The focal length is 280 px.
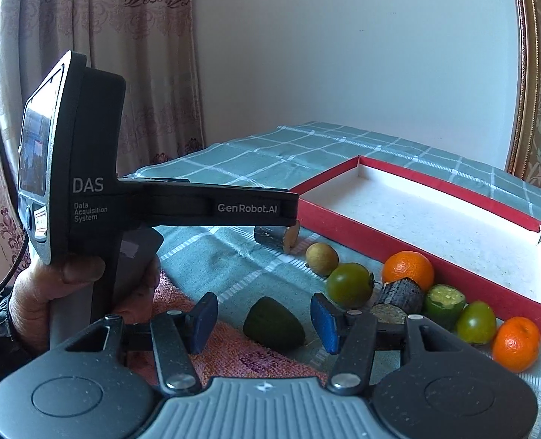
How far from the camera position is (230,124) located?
3.756 ft

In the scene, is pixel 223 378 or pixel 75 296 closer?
pixel 223 378

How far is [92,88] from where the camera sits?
0.090 metres

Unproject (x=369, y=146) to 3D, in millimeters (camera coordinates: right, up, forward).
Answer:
(225, 168, 596)

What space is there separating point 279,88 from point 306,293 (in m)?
0.940

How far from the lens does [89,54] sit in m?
0.599

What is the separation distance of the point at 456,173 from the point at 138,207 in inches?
22.13

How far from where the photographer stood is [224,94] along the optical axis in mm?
1091

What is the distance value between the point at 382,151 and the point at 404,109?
14.68 inches

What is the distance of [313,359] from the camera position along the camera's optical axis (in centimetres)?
16.6

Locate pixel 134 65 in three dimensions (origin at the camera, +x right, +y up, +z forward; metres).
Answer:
(-0.500, 0.581, 0.840)

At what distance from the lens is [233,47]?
970 millimetres

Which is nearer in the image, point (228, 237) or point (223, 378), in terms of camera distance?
point (223, 378)

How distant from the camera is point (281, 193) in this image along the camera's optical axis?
0.152m

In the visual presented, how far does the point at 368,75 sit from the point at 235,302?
882mm

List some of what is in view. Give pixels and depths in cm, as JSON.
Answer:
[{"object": "pink towel", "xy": [230, 342], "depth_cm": 17.0}, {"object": "green tomato", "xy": [349, 284], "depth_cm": 19.4}, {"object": "dark green fruit", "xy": [273, 329], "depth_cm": 16.7}, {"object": "small tan fruit", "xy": [321, 259], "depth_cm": 22.9}, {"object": "cut green fruit", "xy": [445, 301], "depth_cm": 16.6}]

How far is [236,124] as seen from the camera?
1133 millimetres

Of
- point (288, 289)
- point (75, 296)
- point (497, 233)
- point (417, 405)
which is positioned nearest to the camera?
point (417, 405)
